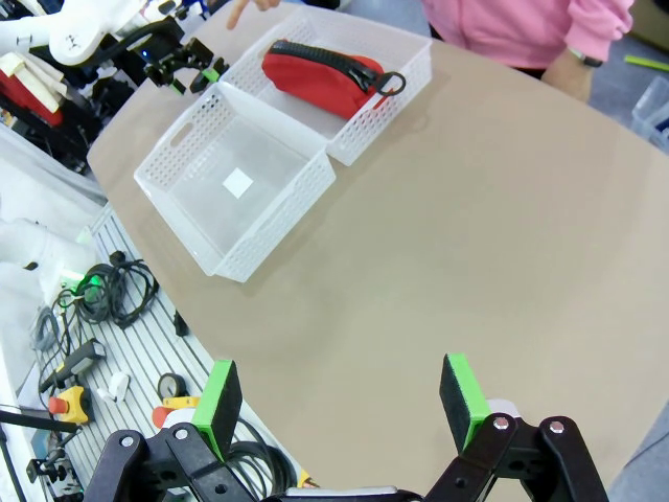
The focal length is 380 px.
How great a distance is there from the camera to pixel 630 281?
0.331 meters

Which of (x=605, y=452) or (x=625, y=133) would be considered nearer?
(x=605, y=452)

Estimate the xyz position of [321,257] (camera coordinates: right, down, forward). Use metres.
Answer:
(-0.017, 0.000, 0.476)

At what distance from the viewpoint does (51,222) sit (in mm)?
1568

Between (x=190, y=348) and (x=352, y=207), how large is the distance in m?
0.417

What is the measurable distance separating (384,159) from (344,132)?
0.250 feet

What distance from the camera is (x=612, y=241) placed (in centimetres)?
35.3

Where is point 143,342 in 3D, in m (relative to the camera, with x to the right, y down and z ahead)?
(-0.398, 0.176, 0.711)

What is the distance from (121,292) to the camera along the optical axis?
779mm

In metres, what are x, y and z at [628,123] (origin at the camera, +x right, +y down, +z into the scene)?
(1.284, -0.586, 1.226)

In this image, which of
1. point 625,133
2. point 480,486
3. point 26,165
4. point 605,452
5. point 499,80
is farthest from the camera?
point 26,165

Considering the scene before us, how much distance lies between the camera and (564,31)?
459mm

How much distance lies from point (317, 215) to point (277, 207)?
0.070 metres

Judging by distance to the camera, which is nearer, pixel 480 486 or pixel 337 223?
pixel 480 486

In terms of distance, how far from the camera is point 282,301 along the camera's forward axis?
0.473 meters

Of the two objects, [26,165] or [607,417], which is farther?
[26,165]

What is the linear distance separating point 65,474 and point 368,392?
32.62 inches

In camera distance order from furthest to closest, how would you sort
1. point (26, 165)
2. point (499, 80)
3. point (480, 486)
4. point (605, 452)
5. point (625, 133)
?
point (26, 165) → point (499, 80) → point (625, 133) → point (605, 452) → point (480, 486)

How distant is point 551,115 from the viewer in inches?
16.91

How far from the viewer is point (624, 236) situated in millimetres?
348

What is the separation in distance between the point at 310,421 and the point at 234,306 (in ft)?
0.606

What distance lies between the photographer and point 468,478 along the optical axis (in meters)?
0.075

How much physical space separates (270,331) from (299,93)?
0.363 m
